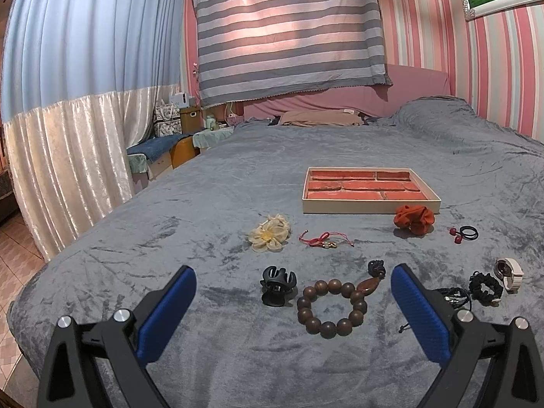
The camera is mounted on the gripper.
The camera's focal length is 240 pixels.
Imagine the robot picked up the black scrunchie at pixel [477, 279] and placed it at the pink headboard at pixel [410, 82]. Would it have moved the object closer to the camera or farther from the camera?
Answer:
farther
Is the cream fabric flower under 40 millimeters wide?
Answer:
no
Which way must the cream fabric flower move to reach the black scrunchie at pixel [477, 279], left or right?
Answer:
right
